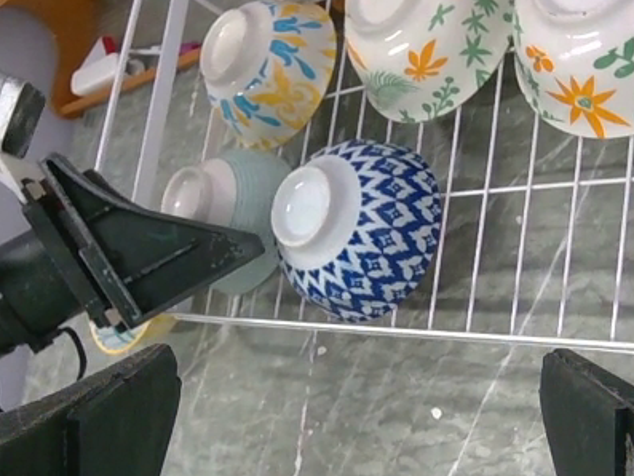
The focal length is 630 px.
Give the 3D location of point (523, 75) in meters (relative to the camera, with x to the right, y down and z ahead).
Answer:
(0.108, -0.085, 0.326)

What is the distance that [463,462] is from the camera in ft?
1.19

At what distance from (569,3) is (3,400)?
806 mm

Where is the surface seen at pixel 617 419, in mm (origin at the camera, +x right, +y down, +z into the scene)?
(50, 30, 98)

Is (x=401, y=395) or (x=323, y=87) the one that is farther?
(x=323, y=87)

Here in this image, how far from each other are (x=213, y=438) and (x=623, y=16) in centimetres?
43.6

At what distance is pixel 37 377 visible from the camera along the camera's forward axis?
796 mm

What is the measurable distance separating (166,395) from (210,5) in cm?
45.2

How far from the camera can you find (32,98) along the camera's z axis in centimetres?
36.9

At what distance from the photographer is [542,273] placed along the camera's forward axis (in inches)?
14.07

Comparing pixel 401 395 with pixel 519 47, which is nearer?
pixel 519 47

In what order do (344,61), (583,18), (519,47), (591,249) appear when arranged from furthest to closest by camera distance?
(344,61), (591,249), (519,47), (583,18)

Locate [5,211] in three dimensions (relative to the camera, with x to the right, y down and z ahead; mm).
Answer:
(-394, -32, 845)

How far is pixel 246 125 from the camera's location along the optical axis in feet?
1.57

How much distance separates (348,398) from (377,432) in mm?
35

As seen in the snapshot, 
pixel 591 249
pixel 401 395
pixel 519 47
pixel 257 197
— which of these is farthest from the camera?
pixel 257 197

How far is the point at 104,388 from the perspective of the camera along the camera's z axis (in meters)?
0.11

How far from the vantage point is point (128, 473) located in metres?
0.12

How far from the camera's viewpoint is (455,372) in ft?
1.25

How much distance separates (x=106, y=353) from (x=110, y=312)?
368mm

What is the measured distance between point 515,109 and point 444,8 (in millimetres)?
88

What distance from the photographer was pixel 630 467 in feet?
0.30

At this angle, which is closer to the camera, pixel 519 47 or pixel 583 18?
pixel 583 18
